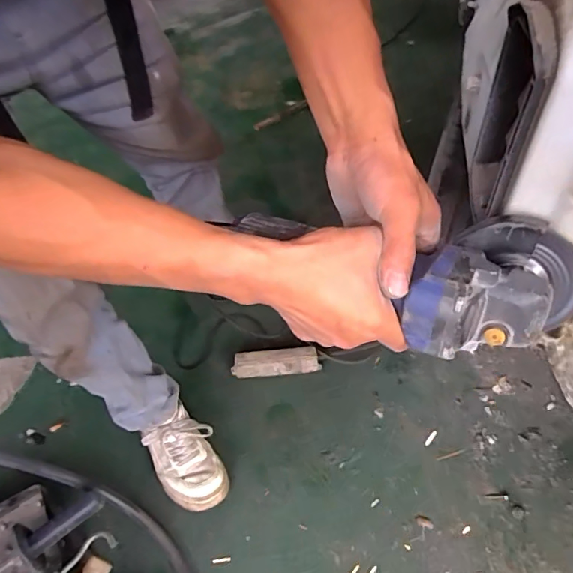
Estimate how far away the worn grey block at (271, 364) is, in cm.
94.2
